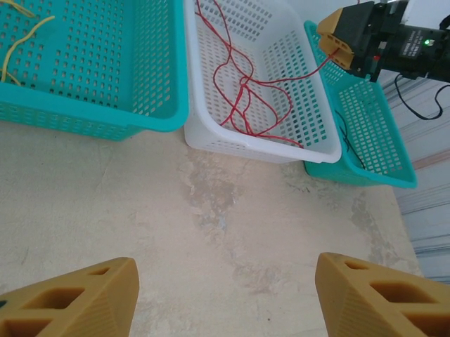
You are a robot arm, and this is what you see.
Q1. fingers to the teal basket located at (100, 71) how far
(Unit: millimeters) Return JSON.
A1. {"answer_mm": 349}

